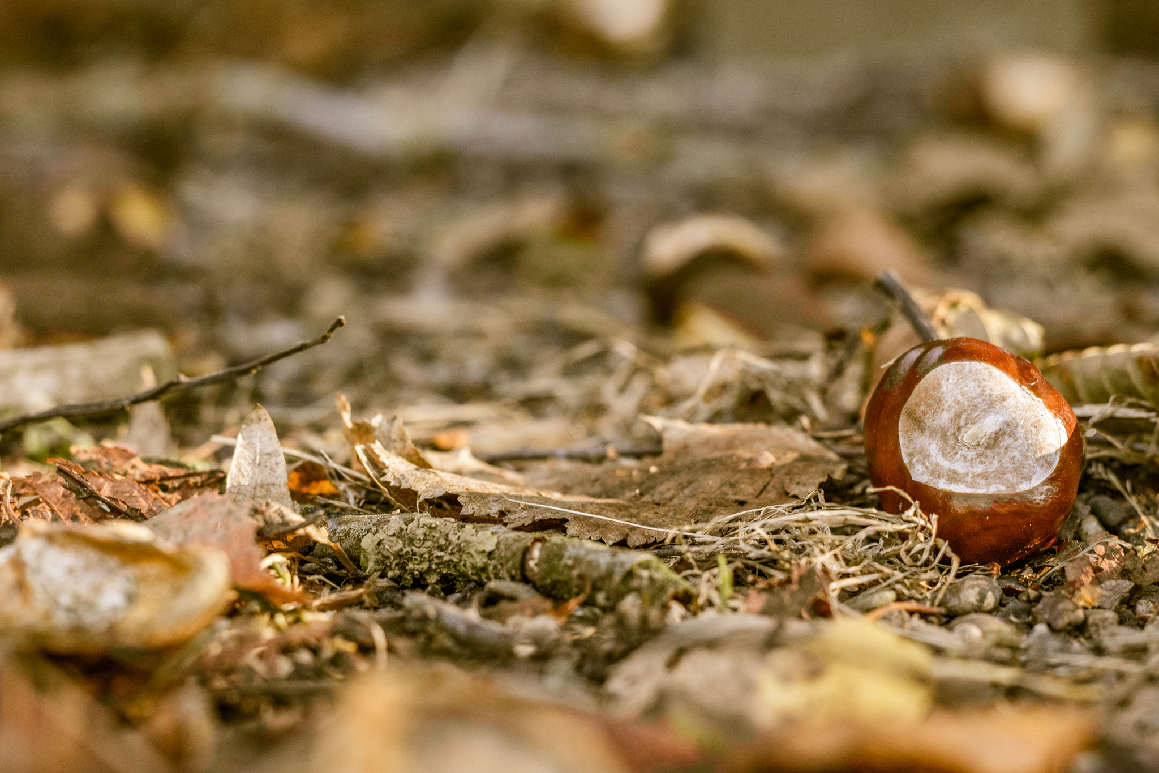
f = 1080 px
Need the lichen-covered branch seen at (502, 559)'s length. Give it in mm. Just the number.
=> 47
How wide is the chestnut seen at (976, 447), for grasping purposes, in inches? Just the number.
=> 1.2
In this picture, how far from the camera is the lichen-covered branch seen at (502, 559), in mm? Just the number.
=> 140
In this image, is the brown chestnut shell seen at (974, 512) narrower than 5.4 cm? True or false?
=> true
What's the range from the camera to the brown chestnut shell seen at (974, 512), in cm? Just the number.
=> 14.2
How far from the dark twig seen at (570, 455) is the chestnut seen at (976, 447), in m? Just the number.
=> 0.070
